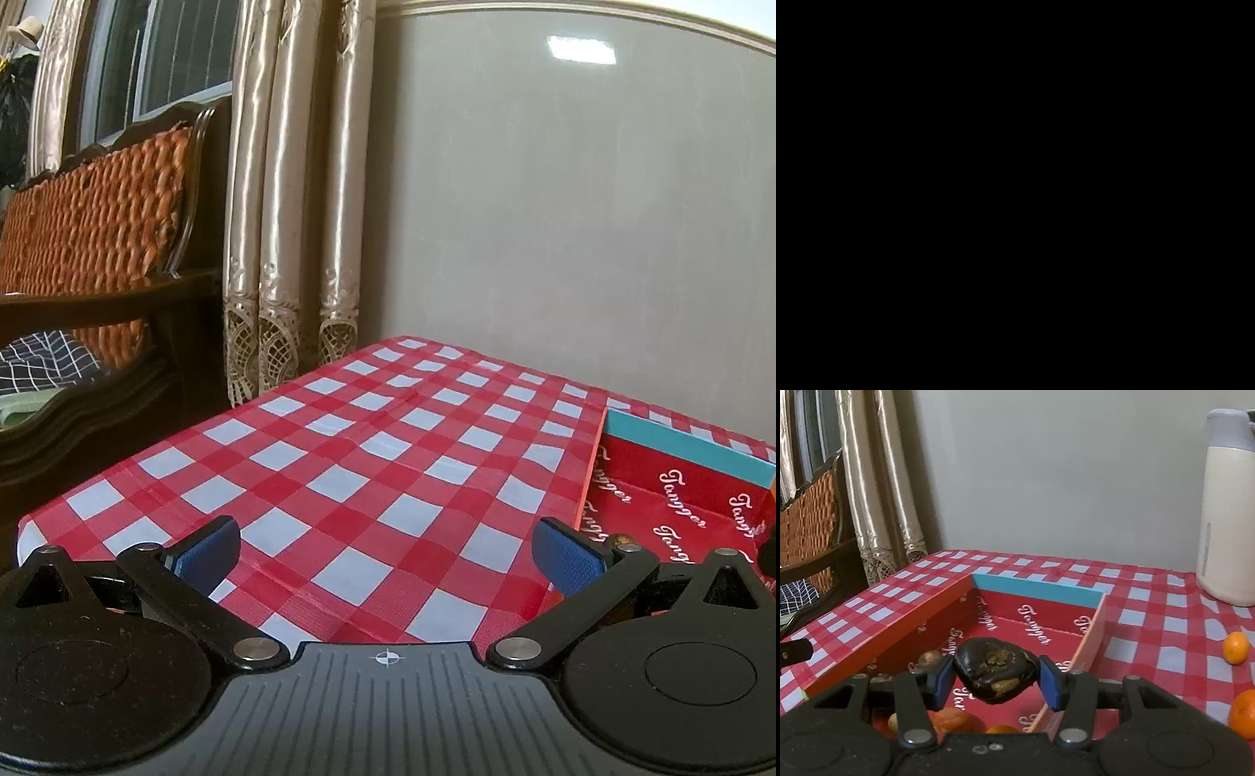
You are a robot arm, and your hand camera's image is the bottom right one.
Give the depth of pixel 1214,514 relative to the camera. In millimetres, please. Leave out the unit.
271

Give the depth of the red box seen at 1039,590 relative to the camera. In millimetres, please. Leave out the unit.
283

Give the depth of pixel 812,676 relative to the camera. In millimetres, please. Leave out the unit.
241

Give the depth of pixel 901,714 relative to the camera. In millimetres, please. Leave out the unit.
61

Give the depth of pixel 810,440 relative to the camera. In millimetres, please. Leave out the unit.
1254

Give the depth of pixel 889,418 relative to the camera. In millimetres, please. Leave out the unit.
543

